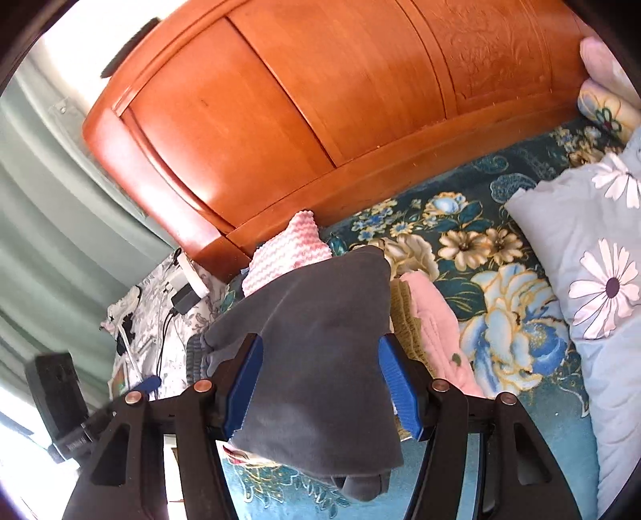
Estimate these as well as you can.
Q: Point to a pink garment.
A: (x=435, y=332)
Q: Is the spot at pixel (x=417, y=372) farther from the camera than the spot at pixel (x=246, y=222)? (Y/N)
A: N
